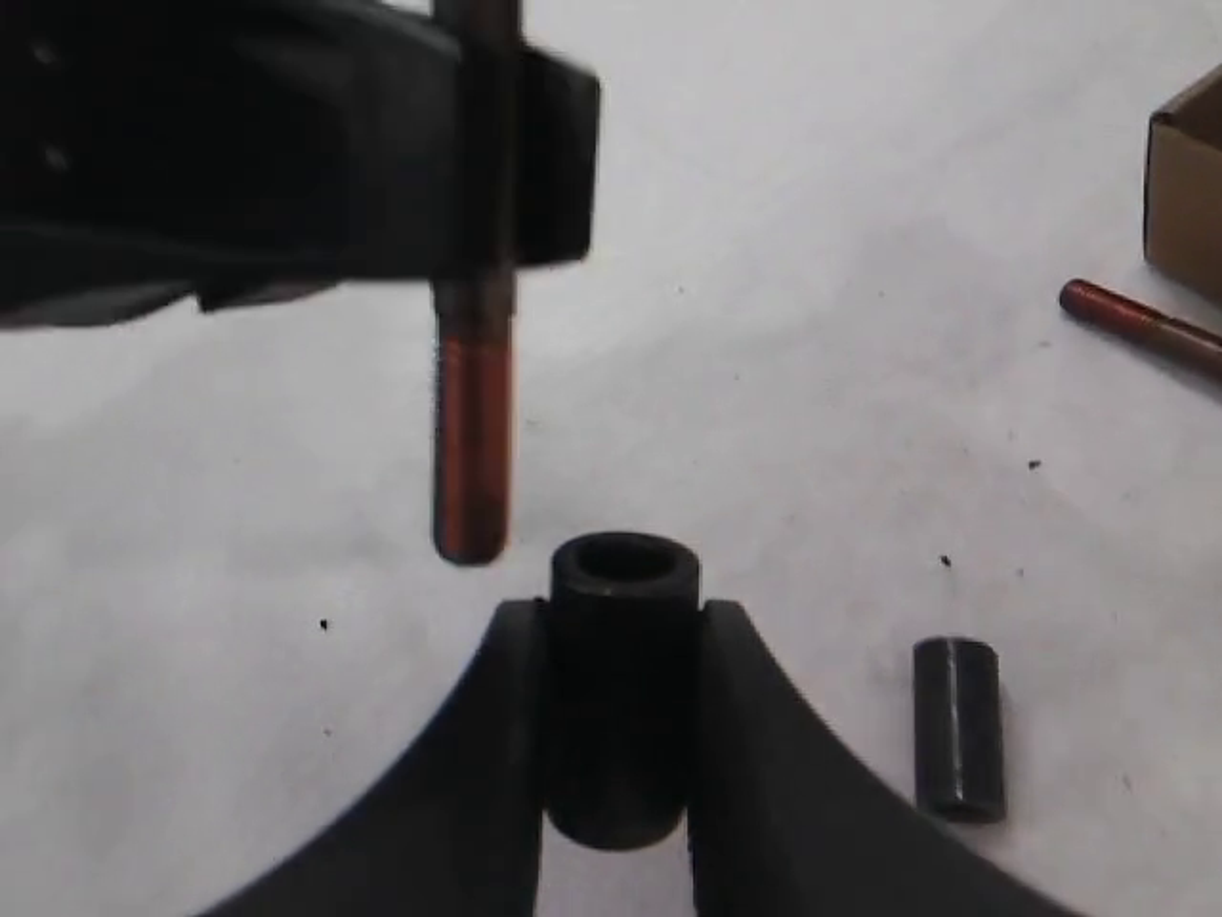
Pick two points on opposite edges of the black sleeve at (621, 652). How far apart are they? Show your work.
Real size ≈ 3.6 cm
Opposite edges: (615, 851), (625, 534)
Size in the image = √((625 - 615)² + (851 - 534)²) = 317 px
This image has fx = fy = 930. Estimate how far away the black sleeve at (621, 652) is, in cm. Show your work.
Distance = focal length × real size / size in the image = 930 × 3.6 / 317 = 10.6 cm
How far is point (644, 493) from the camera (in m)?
0.274
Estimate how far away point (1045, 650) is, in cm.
21.0
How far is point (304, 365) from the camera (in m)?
0.366
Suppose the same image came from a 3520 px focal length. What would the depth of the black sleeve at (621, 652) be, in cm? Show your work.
Distance = focal length × real size / size in the image = 3520 × 3.6 / 317 = 40.0 cm
